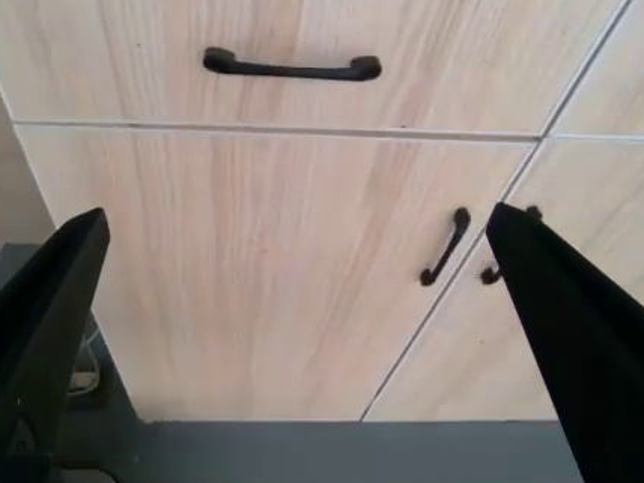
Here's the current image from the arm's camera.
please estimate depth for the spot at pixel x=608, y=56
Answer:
0.381 meters.
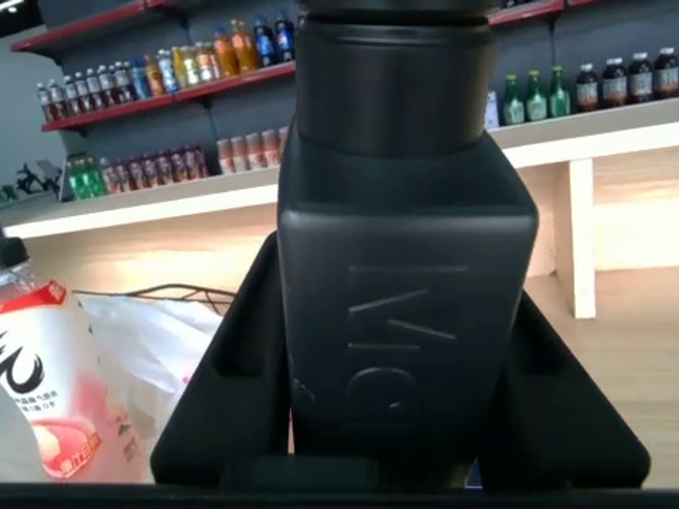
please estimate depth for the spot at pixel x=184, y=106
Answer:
2.174 meters.
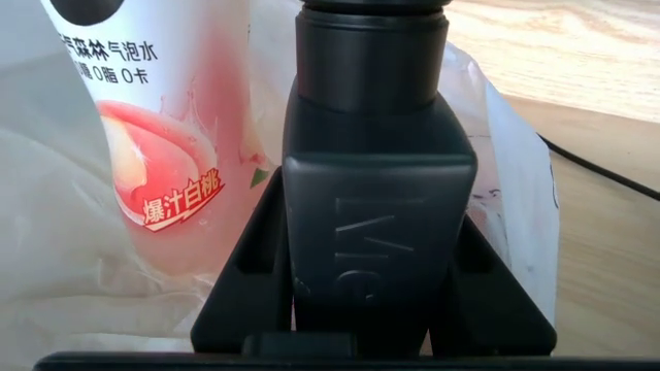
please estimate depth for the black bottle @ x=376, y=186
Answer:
0.061 meters.
